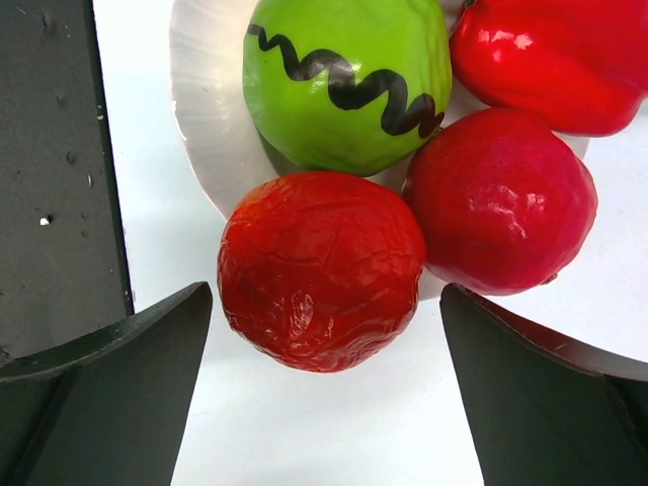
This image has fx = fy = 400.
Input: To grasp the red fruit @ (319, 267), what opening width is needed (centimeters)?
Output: I'd estimate 7.0 centimeters.
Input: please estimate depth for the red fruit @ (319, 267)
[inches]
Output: The camera is 4.8 inches from the red fruit @ (319, 267).
